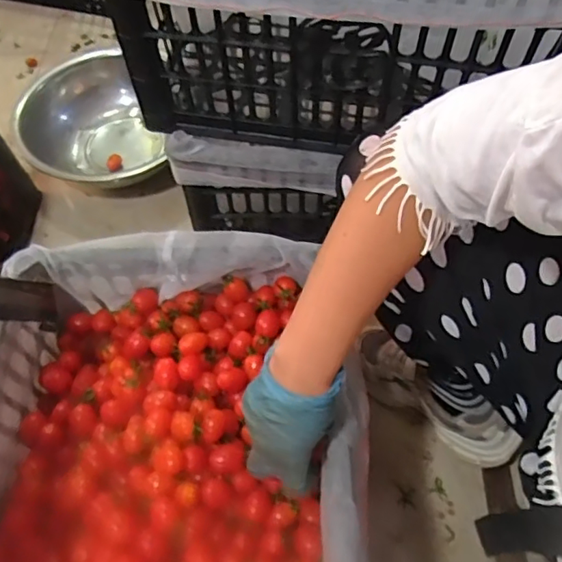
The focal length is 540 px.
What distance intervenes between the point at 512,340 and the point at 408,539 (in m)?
0.371

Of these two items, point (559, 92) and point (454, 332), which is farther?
point (454, 332)

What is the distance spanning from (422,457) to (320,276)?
443 millimetres

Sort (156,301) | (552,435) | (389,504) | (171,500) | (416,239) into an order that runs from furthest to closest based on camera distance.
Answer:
(389,504) > (156,301) > (171,500) > (552,435) > (416,239)

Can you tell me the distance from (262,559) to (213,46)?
1.580 feet

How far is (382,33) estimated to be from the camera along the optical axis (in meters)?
0.490

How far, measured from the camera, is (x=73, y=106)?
0.945 meters

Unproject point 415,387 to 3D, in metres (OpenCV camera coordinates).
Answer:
(0.172, 0.130, 0.712)

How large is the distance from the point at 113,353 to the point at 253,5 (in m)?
0.385

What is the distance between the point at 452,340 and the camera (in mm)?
498

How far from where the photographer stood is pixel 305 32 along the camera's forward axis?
50.8cm

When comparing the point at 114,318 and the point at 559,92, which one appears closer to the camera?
the point at 559,92

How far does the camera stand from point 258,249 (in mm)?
579

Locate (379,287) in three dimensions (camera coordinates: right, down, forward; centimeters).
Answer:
(7.5, 0.3, 41.4)

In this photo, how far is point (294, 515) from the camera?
52.3 cm

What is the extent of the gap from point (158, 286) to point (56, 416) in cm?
16.3

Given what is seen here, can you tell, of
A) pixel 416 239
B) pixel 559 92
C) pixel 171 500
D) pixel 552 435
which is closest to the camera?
pixel 559 92

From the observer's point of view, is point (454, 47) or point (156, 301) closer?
point (454, 47)

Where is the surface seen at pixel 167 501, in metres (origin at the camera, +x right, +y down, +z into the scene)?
(-0.095, 0.184, 0.499)

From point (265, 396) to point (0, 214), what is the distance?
64.2 cm

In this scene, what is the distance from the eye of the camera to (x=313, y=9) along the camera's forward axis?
17.91 inches

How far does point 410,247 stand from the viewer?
40.1cm

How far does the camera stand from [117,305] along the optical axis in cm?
64.2
